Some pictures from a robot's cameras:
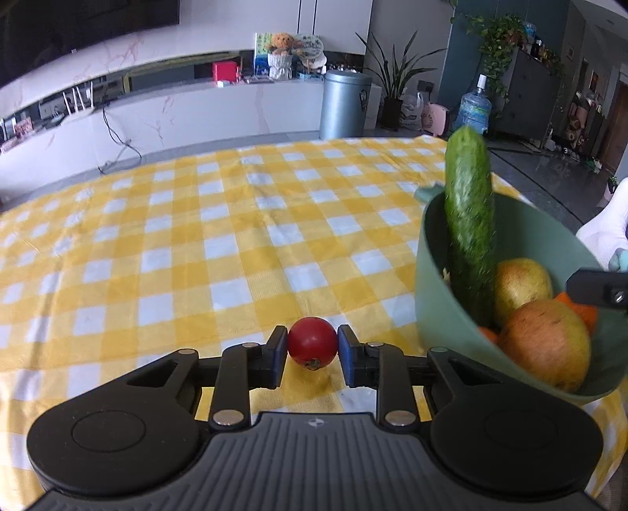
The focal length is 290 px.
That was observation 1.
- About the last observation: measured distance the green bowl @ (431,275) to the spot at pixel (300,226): 17 centimeters
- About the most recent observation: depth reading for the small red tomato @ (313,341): 15 centimeters
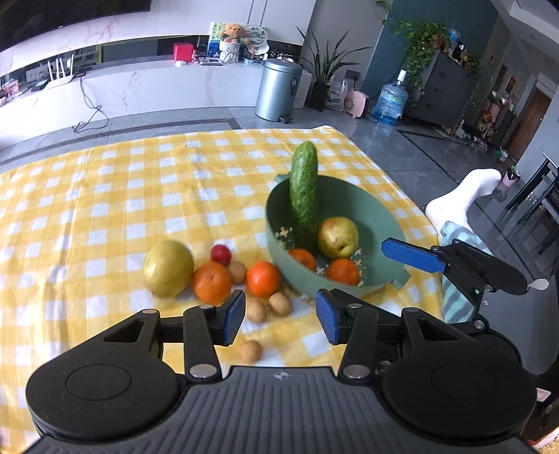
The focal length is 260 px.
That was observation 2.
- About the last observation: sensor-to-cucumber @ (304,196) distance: 34 centimeters
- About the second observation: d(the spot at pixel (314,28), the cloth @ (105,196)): 209 centimeters
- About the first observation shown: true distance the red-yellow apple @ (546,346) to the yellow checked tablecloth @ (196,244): 28 centimeters
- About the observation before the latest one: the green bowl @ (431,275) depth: 15 centimeters
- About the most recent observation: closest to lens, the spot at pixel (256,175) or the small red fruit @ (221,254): the small red fruit @ (221,254)
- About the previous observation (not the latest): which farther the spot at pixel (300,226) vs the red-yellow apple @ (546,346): the spot at pixel (300,226)
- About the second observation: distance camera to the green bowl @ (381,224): 38 centimeters
